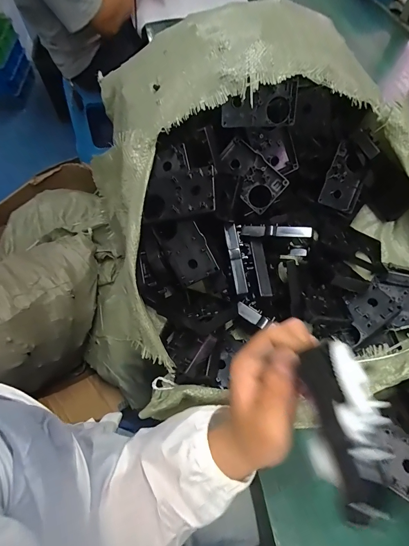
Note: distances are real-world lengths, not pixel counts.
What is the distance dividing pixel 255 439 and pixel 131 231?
26.8 centimetres

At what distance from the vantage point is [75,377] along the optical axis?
3.253 ft

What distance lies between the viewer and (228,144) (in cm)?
44.6

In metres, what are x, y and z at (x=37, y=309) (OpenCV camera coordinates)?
(-0.378, 0.083, 0.689)

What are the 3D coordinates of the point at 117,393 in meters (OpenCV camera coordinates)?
(-0.267, 0.373, 0.938)

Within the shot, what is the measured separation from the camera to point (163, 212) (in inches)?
14.79

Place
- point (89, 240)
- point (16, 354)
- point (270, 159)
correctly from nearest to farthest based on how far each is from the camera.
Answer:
1. point (270, 159)
2. point (16, 354)
3. point (89, 240)

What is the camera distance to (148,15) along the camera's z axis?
1207 mm

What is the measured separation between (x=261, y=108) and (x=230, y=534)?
59.4cm

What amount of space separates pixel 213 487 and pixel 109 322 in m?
0.607

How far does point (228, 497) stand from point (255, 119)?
44.9cm

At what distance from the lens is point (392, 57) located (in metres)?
1.085

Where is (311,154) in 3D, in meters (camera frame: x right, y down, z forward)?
(0.168, -0.186, 0.477)

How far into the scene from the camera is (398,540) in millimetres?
324

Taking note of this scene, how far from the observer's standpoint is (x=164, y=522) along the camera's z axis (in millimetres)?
307

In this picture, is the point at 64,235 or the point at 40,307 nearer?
the point at 40,307

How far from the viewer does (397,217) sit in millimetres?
506

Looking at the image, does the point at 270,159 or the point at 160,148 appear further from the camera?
the point at 270,159

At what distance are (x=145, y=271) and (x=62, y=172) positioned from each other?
40.31 inches

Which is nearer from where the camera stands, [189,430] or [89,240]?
[189,430]

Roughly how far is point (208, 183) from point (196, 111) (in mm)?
120

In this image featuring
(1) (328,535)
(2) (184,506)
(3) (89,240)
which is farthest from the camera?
(3) (89,240)

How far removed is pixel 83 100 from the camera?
1496 mm
